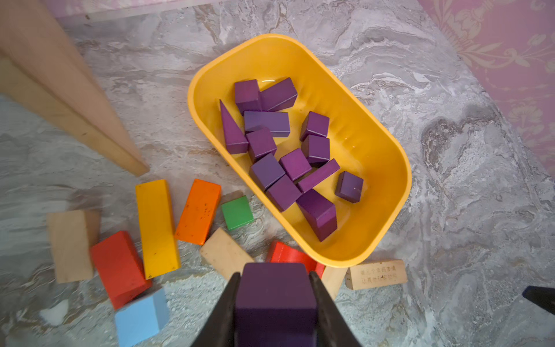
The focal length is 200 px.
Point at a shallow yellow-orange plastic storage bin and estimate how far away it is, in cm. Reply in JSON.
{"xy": [270, 58], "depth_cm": 25.8}
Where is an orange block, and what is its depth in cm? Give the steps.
Location: (203, 200)
Edges: (184, 207), (213, 217)
Size in pixels = sqrt((213 - 184)^2 + (217 - 207)^2) = 31 px
Real size: about 3.1 cm
Distance = focal length * real size / size in pixels = 200 * 3.1 / 31 = 20.0 cm
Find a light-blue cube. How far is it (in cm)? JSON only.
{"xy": [141, 318], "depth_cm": 16.6}
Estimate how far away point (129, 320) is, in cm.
16.4
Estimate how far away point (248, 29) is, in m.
0.319
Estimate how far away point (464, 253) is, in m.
0.281
